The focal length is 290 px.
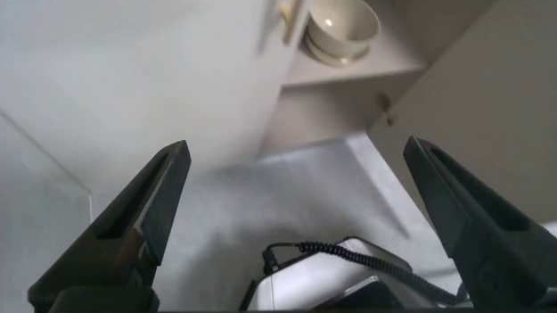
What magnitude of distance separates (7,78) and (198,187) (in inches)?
21.48

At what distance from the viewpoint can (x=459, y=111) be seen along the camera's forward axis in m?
0.62

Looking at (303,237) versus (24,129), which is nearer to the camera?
(24,129)

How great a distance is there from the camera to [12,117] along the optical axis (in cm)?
32.1

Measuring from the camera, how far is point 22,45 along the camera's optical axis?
0.25m

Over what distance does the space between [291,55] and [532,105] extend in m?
0.45

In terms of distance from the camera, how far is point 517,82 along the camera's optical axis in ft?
1.70

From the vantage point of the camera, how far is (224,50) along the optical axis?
35.1 centimetres

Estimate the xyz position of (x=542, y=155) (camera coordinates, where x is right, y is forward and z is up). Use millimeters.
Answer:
(479, 520, 1)

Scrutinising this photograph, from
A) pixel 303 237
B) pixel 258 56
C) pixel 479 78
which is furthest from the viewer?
pixel 303 237

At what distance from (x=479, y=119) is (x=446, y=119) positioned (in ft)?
0.23

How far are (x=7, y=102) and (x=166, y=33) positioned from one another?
186 mm

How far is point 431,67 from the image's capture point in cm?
64.8

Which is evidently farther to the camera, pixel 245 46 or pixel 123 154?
pixel 123 154

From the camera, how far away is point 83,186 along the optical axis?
1.734ft

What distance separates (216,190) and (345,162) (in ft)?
1.42

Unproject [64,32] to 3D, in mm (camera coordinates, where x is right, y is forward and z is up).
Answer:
(-194, 257, 112)

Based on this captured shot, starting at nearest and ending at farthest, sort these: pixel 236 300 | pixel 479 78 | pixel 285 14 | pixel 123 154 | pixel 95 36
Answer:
pixel 95 36
pixel 285 14
pixel 123 154
pixel 479 78
pixel 236 300

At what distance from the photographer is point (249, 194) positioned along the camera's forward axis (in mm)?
830

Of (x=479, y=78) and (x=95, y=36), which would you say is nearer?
(x=95, y=36)

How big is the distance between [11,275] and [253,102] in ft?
1.38

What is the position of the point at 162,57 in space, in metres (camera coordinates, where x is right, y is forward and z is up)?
(-0.132, 0.325, 0.112)

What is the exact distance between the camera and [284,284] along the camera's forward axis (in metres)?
0.54
